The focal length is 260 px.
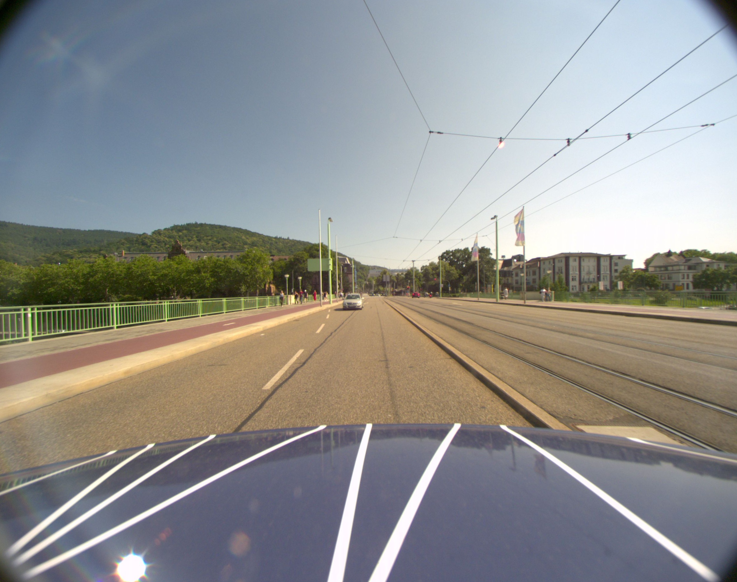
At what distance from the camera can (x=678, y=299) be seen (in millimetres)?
17124

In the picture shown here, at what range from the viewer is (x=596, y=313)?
17.3 meters

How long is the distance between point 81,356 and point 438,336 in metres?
9.91

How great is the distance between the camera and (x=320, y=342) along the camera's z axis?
8855 mm

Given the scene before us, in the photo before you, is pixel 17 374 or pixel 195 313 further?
pixel 195 313

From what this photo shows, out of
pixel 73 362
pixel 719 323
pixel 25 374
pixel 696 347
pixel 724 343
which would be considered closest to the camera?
pixel 25 374

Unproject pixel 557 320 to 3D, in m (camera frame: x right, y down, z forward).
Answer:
(9.98, 1.55, 13.72)

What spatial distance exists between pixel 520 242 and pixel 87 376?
30.5m

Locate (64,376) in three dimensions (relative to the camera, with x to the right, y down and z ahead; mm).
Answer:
(-5856, 1638, 5030)

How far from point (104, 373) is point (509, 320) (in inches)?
577

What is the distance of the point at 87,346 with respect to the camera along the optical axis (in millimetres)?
7667

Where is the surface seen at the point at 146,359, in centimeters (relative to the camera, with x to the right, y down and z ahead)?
(-530, 164, 623)

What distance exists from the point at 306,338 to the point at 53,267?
103 meters

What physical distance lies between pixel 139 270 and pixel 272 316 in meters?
75.6

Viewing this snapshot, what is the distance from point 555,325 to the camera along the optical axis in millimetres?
10904

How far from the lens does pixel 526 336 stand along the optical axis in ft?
27.5

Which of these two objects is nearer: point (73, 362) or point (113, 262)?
point (73, 362)

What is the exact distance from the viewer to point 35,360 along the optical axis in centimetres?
617

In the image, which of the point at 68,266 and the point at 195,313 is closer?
the point at 195,313

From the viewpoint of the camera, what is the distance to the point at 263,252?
73382 millimetres

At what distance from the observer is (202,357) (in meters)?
7.11

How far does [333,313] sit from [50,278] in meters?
94.3

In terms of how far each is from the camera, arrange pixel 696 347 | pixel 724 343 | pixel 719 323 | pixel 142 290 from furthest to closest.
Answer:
pixel 142 290 > pixel 719 323 > pixel 724 343 > pixel 696 347
